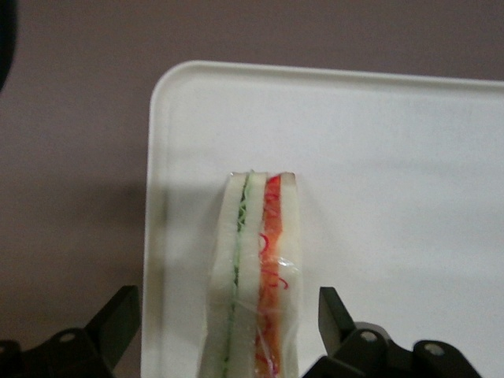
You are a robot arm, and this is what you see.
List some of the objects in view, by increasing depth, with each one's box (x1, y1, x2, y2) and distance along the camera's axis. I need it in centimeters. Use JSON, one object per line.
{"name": "wrapped sandwich", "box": [198, 172, 301, 378], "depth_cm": 14.4}
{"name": "white tray", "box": [142, 62, 504, 378], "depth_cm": 22.8}

